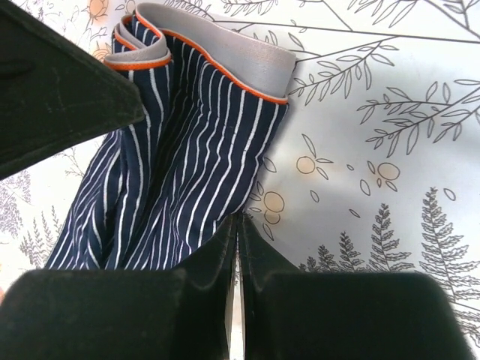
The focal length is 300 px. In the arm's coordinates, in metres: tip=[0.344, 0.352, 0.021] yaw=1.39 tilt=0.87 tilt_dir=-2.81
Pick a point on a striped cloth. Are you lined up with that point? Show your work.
Striped cloth: at (167, 175)
Where the gripper would land, going straight down: (237, 221)
Gap right in the image ≈ -0.041 m
Gap up in the image ≈ 0.021 m
Image right, in the arm's axes = (cos(yaw), sin(yaw)) = (cos(1.39), sin(1.39)) = (0.180, 0.984)
Image up, in the arm's axes = (-sin(yaw), cos(yaw)) = (-0.984, 0.180)
Move = gap right × image right + gap up × image up = -0.041 × (0.180, 0.984) + 0.021 × (-0.984, 0.180) = (-0.028, -0.037) m
Target = tip + move = (0.344, 0.352) + (-0.028, -0.037) = (0.316, 0.315) m
Distance to move = √((-0.028)² + (-0.037)²) = 0.046 m
Lined up (within 0.02 m)? 0.046 ≥ 0.02, so no
